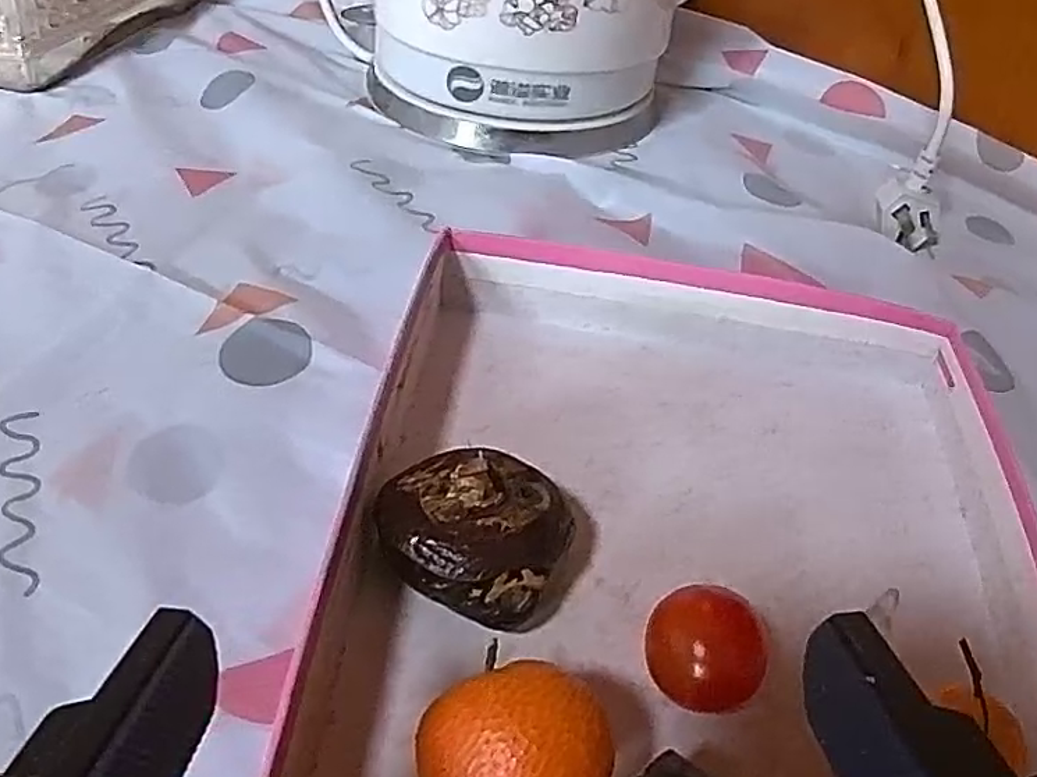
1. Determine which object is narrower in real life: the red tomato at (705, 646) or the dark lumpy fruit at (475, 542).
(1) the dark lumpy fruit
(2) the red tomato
2
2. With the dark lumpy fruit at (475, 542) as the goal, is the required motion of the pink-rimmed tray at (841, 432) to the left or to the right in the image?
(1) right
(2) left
2
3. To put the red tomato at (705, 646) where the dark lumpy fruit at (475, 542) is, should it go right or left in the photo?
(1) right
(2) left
2
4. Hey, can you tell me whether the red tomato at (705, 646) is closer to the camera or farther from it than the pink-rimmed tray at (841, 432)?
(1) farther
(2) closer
2
